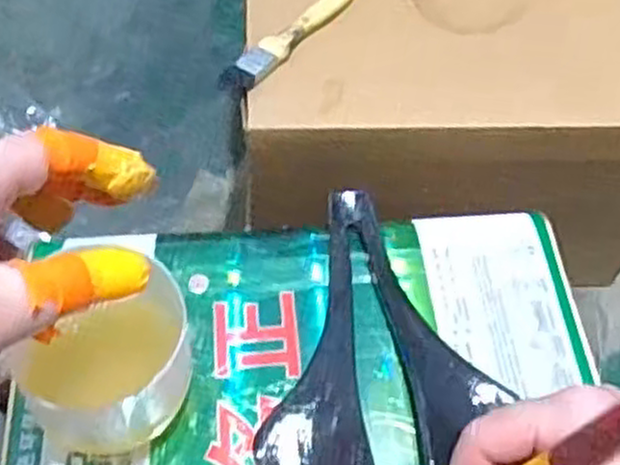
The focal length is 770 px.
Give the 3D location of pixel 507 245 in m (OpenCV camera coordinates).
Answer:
(0.132, 0.009, 0.512)

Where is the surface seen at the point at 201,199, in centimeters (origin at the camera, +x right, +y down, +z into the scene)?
(-11.5, -3.5, 81.6)

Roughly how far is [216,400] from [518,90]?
0.33 meters

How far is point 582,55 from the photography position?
1.967ft

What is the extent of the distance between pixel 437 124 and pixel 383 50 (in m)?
0.08

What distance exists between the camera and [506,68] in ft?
1.98

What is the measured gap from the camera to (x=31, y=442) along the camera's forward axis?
437mm

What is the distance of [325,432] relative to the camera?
1.412 ft

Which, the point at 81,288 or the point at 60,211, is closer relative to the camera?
the point at 81,288

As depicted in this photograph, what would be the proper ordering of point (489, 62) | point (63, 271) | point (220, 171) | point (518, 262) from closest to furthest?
point (63, 271), point (518, 262), point (489, 62), point (220, 171)

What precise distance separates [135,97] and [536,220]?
1.756 ft

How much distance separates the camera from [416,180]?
618mm

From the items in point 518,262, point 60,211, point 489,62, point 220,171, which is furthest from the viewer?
point 220,171

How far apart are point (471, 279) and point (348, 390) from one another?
11.5 cm

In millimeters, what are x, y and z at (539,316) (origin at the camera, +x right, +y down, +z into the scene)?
(144, 52, 482)

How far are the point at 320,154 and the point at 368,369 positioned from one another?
0.19 m

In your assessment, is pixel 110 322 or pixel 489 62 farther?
pixel 489 62

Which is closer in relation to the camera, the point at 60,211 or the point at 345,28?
the point at 60,211

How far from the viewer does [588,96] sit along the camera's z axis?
583 mm

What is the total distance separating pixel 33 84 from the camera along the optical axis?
883 millimetres

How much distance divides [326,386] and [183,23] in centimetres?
64.6

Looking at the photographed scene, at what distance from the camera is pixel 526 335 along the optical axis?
0.47 m

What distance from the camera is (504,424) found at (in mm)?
304
